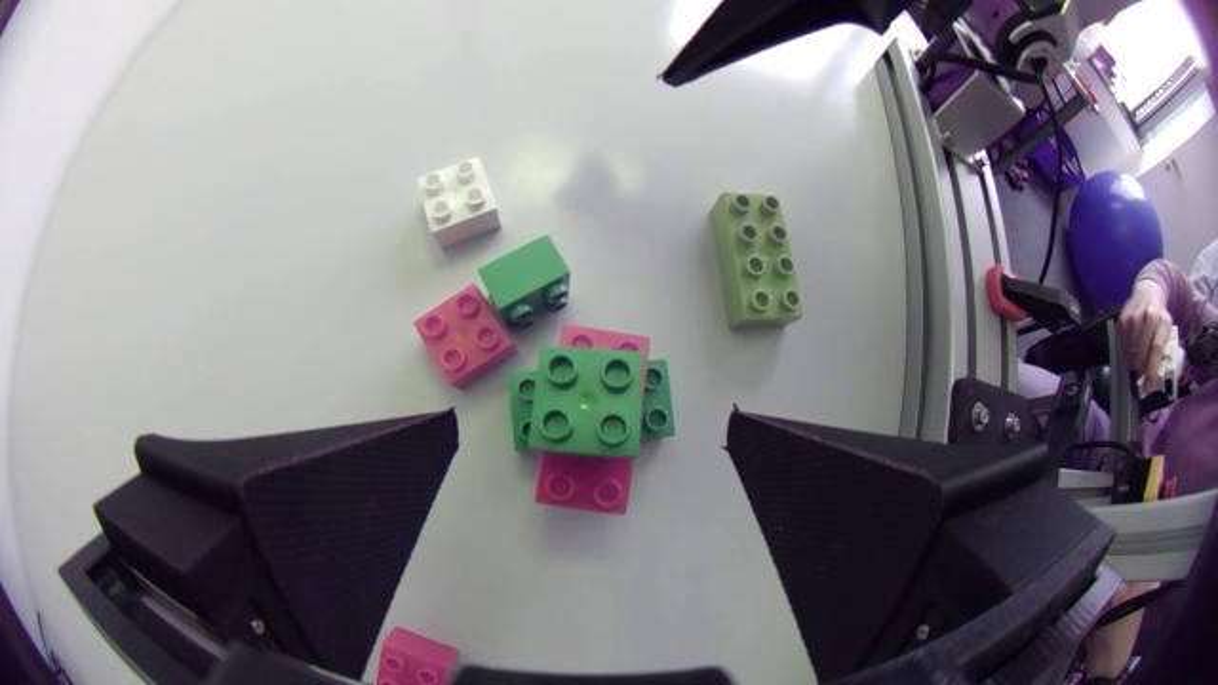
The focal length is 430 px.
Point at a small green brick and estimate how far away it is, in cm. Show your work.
Location: (526, 276)
Endpoints: (491, 302), (566, 265)
Apparent size = sqrt((566 - 491)^2 + (302 - 265)^2) = 84 px
True size ≈ 3.2 cm
Depth = focal length * true size / apparent size = 430 * 3.2 / 84 = 16.4 cm
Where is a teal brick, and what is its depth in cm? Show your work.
Location: (657, 391)
Endpoints: (658, 360), (658, 436)
Apparent size = 436 - 360 = 76 px
True size ≈ 3.0 cm
Depth = focal length * true size / apparent size = 430 * 3.0 / 76 = 17.0 cm
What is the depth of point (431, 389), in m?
0.180
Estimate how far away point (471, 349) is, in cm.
16.7
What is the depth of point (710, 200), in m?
0.214
